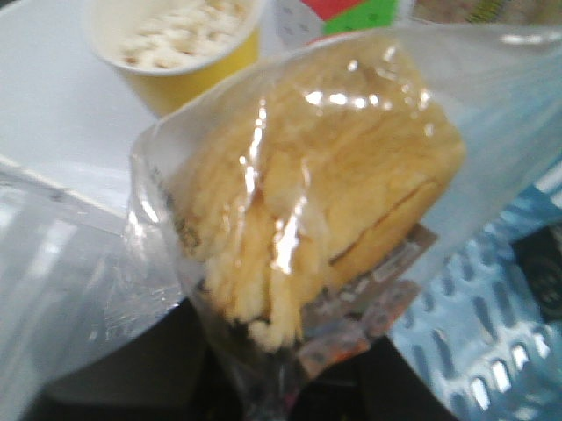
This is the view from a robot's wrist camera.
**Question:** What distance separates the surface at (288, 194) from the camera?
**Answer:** 9.6 cm

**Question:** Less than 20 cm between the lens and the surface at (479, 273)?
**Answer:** Nope

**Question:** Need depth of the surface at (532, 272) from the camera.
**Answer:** 34.9 cm

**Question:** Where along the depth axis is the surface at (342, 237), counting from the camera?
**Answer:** 9.7 cm

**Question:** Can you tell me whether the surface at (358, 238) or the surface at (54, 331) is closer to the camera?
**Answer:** The surface at (358, 238)

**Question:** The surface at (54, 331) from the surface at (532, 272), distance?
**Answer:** 41.1 cm

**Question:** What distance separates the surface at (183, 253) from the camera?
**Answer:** 10.0 cm

